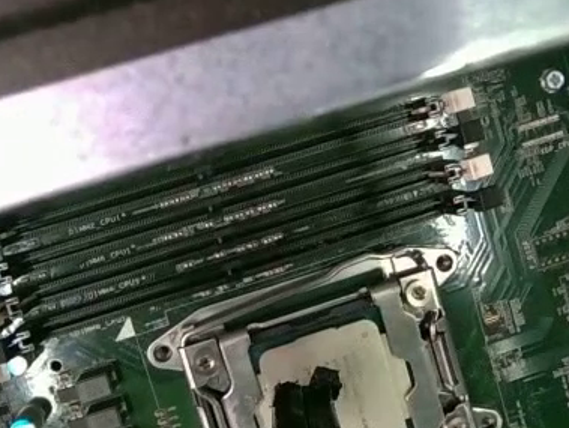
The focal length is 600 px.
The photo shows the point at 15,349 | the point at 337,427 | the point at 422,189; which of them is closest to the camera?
the point at 337,427

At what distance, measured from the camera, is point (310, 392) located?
0.146 m

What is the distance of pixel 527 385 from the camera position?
20.6 cm

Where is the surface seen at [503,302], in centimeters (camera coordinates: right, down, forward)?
(7.3, 2.9, 20.2)

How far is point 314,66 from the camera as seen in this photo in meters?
0.038

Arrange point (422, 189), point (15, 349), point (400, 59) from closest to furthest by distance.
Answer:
point (400, 59), point (15, 349), point (422, 189)

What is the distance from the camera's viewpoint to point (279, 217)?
0.188 metres

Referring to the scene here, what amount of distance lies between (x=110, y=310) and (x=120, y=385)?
24 mm

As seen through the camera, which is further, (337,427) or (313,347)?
(313,347)

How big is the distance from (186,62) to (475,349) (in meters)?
0.188

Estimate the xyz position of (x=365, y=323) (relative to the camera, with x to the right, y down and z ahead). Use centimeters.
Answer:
(2.5, 3.4, 18.9)

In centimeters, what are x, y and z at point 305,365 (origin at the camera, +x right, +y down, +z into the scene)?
(0.6, 4.7, 18.8)

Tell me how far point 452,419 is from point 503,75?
0.371 feet

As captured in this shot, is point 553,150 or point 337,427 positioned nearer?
point 337,427

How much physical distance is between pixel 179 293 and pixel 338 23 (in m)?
0.159

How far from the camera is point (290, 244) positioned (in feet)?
0.622

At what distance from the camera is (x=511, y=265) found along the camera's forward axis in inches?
7.94

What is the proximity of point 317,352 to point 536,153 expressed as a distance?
0.098 metres

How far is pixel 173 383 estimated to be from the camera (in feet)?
0.627

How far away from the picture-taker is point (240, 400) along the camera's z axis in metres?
0.188

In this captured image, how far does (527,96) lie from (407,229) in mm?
60

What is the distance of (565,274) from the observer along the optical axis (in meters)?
0.204

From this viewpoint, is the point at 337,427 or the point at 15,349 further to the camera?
the point at 15,349
